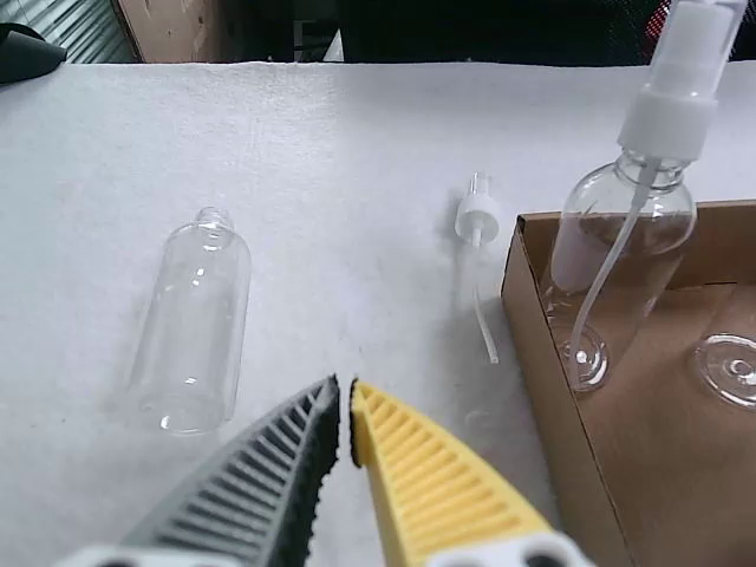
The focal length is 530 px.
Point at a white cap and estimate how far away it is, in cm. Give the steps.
Location: (670, 115)
Endpoints: (652, 62), (717, 85)
Size in the image = √((717 - 652)² + (85 - 62)²) = 69 px
Physical size ≈ 1.9 cm
Distance from the camera = focal length · physical size / size in the image = 530 · 1.9 / 69 = 14.6 cm
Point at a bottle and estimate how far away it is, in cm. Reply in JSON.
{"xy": [629, 215], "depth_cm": 16.8}
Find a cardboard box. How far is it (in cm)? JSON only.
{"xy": [652, 457], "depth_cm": 20.9}
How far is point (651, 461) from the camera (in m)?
0.209
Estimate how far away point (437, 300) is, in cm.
26.5
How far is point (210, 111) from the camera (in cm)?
39.2
